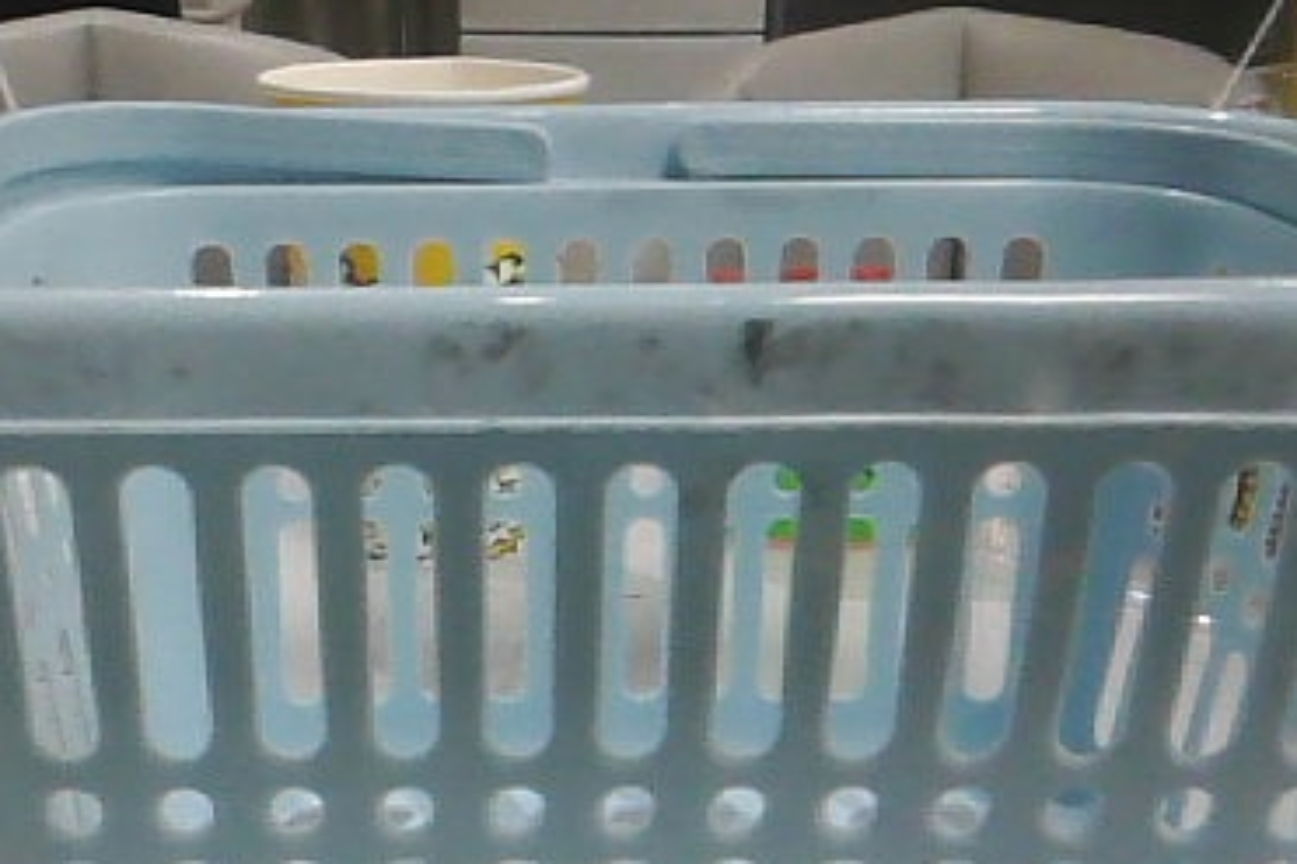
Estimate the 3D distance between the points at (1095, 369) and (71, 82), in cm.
103.1
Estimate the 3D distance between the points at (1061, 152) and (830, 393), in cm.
24.0
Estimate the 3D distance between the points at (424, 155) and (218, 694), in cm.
21.1
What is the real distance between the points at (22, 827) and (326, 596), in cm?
7.1
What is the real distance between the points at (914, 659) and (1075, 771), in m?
0.04
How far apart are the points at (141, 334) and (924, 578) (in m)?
0.13
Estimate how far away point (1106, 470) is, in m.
0.27
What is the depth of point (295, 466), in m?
0.27
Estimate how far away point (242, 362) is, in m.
0.24
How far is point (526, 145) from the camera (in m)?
0.44
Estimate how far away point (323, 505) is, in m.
0.27
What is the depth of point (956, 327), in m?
0.24
